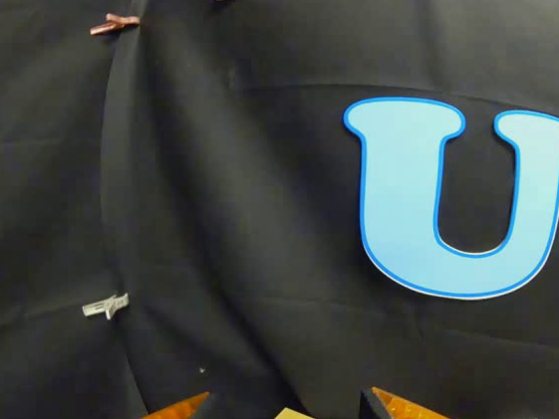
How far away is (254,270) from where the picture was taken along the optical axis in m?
0.51

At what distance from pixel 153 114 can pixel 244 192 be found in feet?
0.89

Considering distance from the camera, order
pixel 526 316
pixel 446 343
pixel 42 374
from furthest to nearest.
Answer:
pixel 42 374 → pixel 446 343 → pixel 526 316

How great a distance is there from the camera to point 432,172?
15.24 inches

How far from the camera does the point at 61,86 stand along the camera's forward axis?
488 mm

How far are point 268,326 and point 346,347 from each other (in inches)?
5.47

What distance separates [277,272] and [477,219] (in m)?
0.31

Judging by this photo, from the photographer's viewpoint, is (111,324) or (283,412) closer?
(283,412)

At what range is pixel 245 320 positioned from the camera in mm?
530

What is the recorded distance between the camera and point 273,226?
493 millimetres

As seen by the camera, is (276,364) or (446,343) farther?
(276,364)

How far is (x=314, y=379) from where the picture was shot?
47.9 centimetres

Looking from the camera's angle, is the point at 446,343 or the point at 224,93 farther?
the point at 224,93

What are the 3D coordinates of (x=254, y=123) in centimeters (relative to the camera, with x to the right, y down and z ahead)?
(-4.0, -15.8, 49.7)

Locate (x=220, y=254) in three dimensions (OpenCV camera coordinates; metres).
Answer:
(-0.102, 0.086, 0.537)

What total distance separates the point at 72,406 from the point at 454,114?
3.117ft

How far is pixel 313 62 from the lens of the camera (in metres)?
0.44

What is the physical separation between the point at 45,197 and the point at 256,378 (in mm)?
585

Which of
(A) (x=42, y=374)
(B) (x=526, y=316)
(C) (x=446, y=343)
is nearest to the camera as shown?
(B) (x=526, y=316)

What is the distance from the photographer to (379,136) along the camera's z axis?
0.42m

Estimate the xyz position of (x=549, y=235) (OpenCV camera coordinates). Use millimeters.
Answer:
(356, 16, 309)

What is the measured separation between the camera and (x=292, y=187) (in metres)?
0.48

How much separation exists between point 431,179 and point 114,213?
577 millimetres
